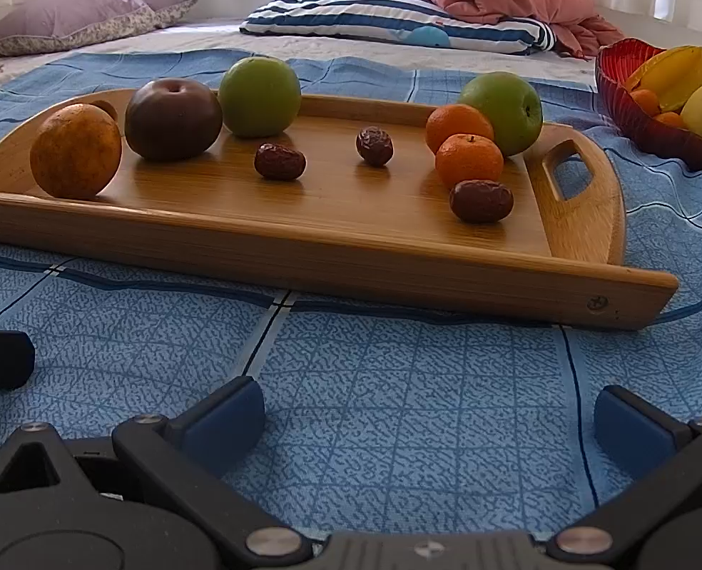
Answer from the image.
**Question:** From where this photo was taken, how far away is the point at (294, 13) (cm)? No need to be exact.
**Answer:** 112 centimeters

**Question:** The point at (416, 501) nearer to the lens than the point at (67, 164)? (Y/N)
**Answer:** Y

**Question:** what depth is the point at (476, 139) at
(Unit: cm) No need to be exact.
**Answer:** 28 centimeters

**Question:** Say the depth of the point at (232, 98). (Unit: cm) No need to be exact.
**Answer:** 34 centimeters

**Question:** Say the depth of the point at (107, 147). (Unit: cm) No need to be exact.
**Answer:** 25 centimeters

